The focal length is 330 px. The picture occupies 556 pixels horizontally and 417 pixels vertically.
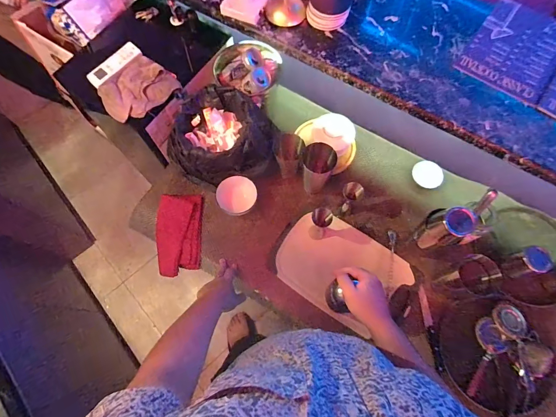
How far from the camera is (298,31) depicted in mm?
854

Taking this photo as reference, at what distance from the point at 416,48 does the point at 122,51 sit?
0.78 metres

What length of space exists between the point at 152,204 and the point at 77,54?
20.63 inches

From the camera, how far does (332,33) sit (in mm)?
845

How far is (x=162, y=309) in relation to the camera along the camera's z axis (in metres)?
1.67

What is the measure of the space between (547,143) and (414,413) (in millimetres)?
710

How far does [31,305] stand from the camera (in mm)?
1124

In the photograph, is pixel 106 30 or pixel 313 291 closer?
pixel 313 291

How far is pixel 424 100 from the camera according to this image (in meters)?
0.77

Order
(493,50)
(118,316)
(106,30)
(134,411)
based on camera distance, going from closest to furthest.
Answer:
1. (134,411)
2. (493,50)
3. (106,30)
4. (118,316)

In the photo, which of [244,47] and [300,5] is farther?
[244,47]

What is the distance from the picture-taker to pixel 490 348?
83.0 cm

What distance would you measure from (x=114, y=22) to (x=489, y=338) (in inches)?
54.91

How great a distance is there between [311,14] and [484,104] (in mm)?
478

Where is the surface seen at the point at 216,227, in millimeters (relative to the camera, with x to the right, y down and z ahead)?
(-179, 55, 947)

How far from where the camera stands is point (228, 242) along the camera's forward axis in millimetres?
933

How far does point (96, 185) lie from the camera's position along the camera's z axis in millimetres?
2030

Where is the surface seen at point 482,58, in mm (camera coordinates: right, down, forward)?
(517, -379, 822)

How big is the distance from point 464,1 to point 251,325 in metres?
1.52

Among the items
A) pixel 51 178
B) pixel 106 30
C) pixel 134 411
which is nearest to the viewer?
pixel 134 411

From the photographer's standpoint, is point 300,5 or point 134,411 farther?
point 300,5

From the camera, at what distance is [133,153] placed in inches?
50.53

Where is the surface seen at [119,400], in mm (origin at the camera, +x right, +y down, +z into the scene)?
(-182, 220, 374)
